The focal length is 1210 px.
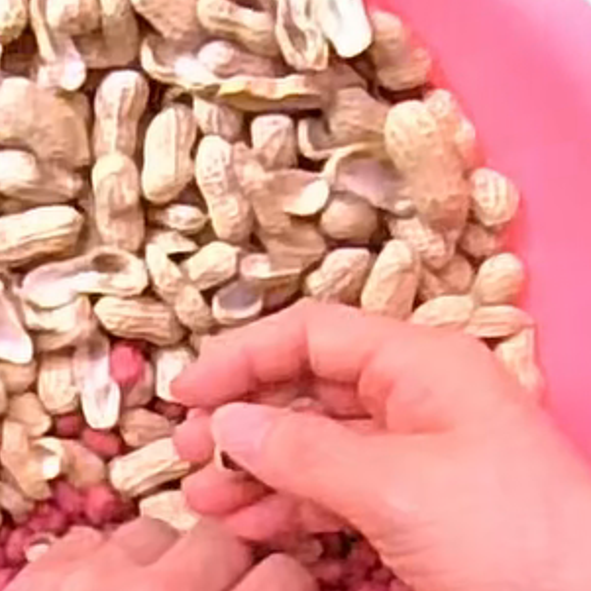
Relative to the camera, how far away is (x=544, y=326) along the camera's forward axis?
0.338 meters

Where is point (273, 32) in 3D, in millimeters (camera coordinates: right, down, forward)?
(-6, -64, 303)

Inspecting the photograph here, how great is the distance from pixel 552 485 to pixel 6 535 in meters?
0.166

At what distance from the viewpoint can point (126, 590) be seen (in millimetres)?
290

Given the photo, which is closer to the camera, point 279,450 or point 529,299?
point 279,450

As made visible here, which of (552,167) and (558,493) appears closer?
(558,493)

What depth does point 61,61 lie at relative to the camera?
309 millimetres

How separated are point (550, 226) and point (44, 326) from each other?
137 mm

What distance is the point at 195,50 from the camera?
0.308 meters

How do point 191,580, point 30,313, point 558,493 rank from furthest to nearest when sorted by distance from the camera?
point 30,313
point 191,580
point 558,493

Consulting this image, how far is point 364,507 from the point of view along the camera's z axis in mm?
269

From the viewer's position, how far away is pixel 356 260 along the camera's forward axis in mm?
333

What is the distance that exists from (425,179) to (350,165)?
21 millimetres

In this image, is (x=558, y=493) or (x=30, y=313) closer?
(x=558, y=493)

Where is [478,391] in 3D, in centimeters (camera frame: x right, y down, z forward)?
(4.0, 2.1, 27.2)

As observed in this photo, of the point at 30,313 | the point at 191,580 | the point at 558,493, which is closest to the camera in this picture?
the point at 558,493

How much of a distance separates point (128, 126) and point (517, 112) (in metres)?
0.098

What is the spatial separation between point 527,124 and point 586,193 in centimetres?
2.3

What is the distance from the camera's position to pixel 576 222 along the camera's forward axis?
316 millimetres

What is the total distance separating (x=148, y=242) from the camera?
1.074ft

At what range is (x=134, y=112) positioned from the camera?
0.320 m

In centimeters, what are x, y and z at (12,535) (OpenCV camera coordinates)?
(-8.4, 7.1, 34.8)

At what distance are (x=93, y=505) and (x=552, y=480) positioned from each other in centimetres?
14.1
